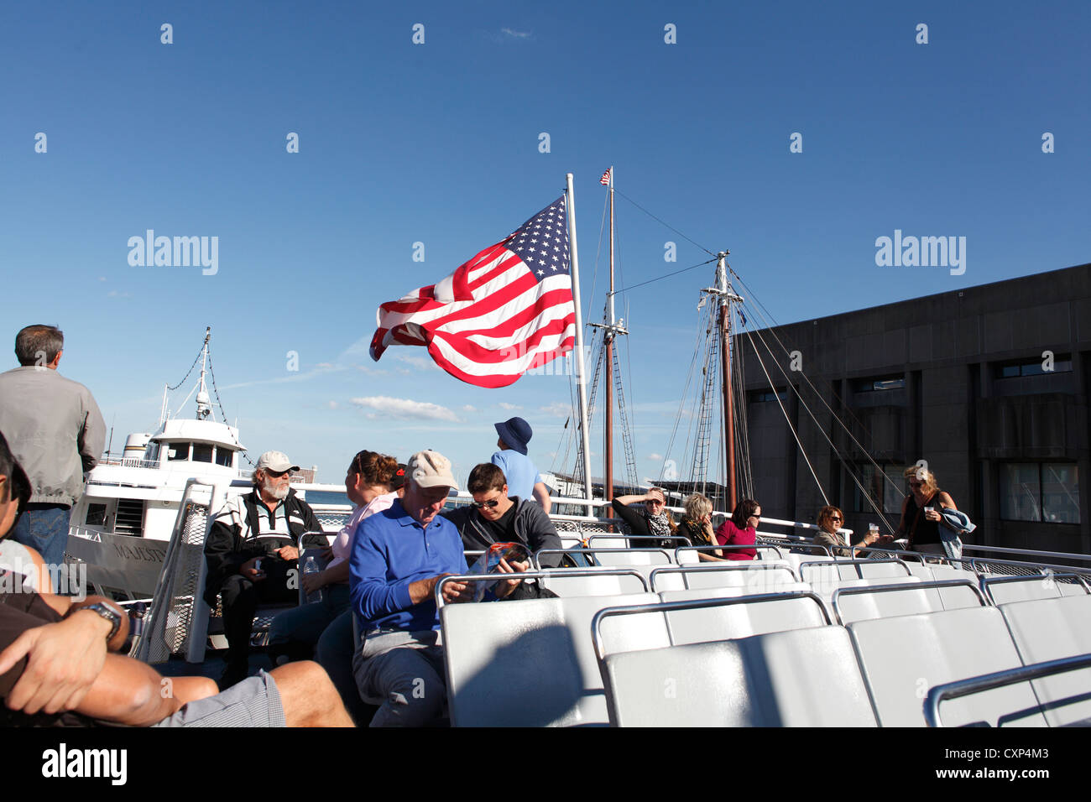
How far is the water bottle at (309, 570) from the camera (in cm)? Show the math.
Endpoints: (309, 555), (313, 602)
Actual size ~ 32.0 cm
Apparent size = sqrt((313 - 309)**2 + (602 - 555)**2) = 47 px
Focal length ~ 660 px
Distance = focal length * actual size / apparent size = 660 * 32.0 / 47 = 449.4 cm
